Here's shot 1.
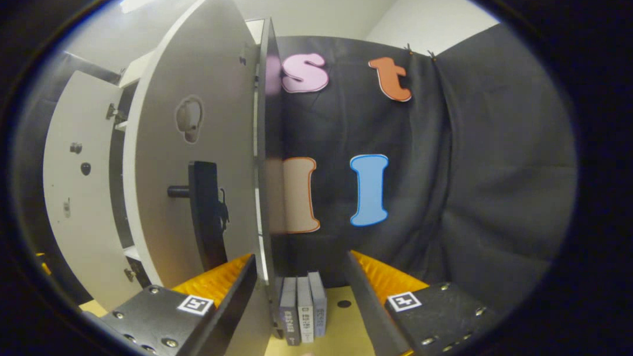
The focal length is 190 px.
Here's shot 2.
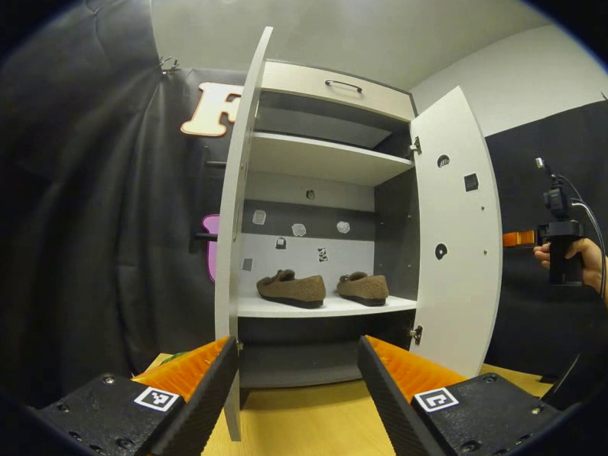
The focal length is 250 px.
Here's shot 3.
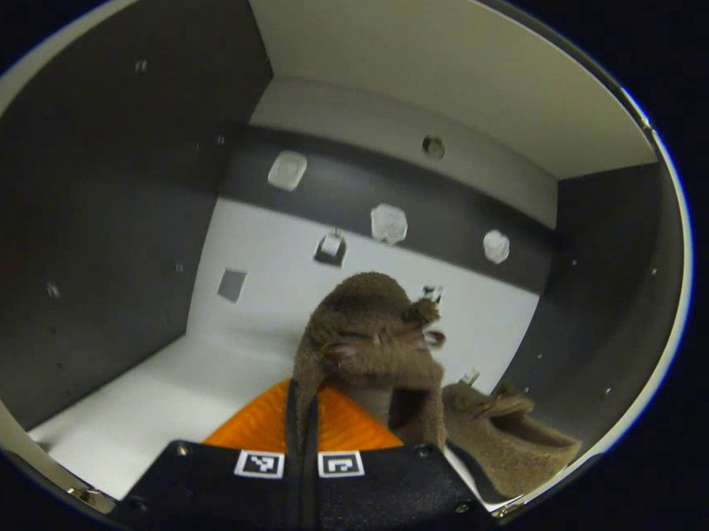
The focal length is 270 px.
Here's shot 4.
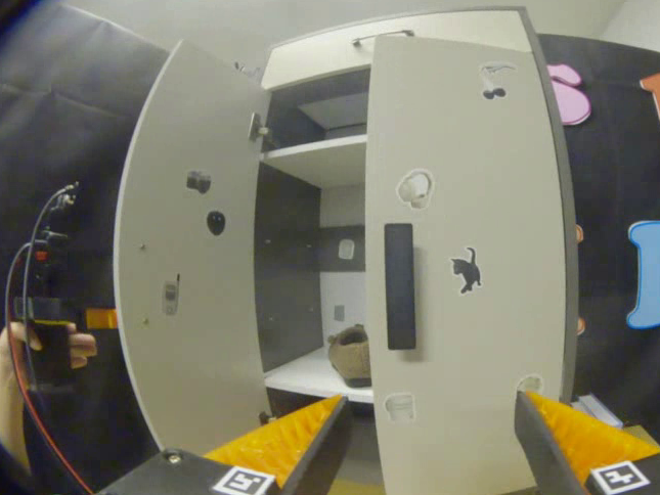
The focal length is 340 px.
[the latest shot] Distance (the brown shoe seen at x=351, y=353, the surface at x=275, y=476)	460 mm
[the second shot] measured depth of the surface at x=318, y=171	760 mm
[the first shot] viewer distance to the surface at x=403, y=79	708 mm
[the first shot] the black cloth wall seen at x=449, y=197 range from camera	717 mm
